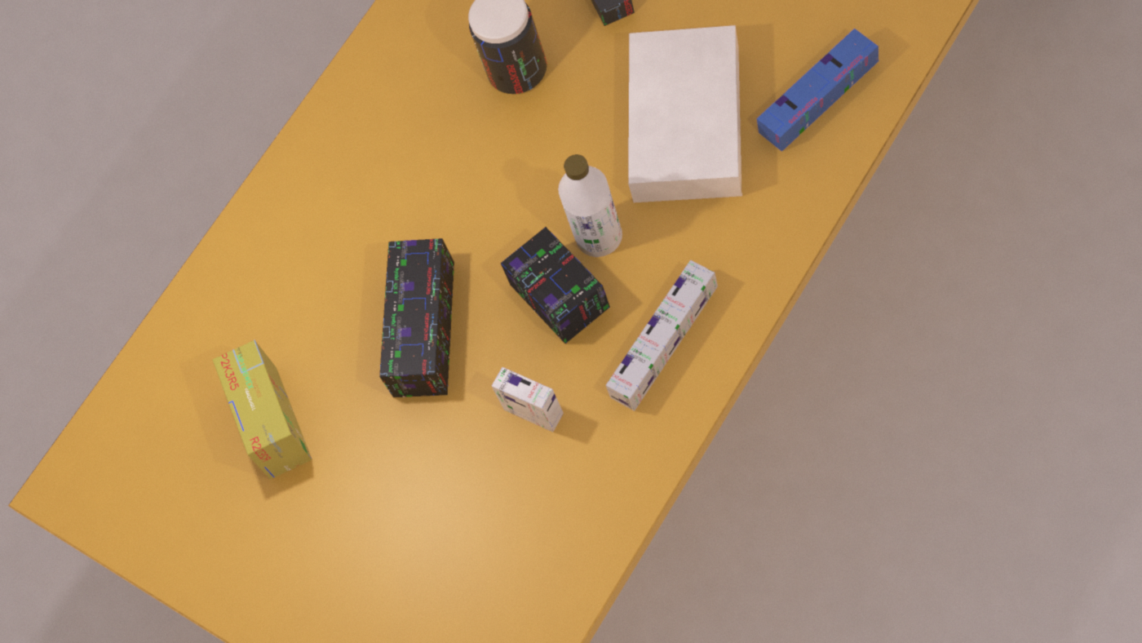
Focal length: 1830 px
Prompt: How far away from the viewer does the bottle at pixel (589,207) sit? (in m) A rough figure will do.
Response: Its depth is about 2.3 metres.

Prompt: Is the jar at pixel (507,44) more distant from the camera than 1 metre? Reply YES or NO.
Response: YES

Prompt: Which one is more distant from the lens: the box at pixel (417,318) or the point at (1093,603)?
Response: The point at (1093,603) is the more distant one.

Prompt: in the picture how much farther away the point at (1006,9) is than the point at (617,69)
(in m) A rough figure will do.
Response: About 0.7 metres further away.

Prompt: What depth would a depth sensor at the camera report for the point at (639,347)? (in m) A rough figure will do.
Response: About 2.3 metres.

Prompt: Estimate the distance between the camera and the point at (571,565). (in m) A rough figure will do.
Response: Estimated at 2.3 metres.

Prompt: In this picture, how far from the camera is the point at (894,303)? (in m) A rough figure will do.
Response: Estimated at 3.0 metres.

